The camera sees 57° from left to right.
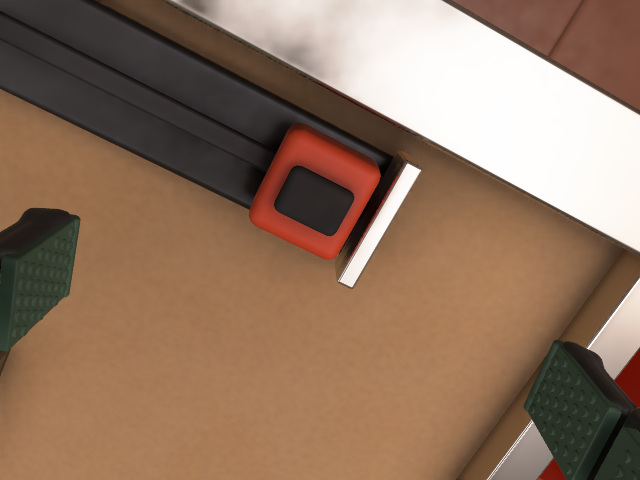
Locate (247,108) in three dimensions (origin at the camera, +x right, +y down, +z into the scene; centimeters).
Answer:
(-3.6, -6.5, 29.2)

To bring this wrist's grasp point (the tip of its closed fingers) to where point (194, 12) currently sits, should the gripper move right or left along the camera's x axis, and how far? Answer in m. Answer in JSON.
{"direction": "left", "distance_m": 0.054}

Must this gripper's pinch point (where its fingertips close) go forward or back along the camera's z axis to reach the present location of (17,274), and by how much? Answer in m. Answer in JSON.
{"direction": "back", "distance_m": 0.040}

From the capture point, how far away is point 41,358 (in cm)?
34.9

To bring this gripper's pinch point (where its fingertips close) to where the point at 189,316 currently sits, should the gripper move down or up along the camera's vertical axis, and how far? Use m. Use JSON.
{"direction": "down", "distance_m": 0.022}

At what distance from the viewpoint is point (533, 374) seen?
357 millimetres

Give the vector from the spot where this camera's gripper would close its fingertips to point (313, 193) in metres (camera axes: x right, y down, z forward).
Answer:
(-0.001, -0.043, 0.092)

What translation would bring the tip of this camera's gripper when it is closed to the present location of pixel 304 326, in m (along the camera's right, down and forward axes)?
(-0.008, 0.029, 0.174)

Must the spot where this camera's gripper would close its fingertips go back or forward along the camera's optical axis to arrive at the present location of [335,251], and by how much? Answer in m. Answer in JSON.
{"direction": "forward", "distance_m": 0.111}

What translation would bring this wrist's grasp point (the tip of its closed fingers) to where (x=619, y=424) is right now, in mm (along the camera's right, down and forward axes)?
(75, 23, -27)

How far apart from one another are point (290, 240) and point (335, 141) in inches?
2.03

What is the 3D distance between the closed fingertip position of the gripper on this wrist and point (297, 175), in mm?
103

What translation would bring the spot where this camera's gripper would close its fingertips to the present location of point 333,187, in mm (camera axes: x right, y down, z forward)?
(8, -45, 92)

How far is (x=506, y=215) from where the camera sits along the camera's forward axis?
32.5cm

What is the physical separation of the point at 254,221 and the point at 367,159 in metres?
0.061

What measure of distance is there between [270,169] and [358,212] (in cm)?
4.6

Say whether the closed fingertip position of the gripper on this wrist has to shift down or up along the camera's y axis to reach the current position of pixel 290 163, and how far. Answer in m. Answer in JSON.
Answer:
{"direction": "up", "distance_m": 0.057}

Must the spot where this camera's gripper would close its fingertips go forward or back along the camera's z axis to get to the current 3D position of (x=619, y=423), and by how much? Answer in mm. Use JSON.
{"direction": "back", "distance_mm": 27}

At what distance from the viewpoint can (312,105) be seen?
0.996ft

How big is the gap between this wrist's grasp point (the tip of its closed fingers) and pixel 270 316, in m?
0.175
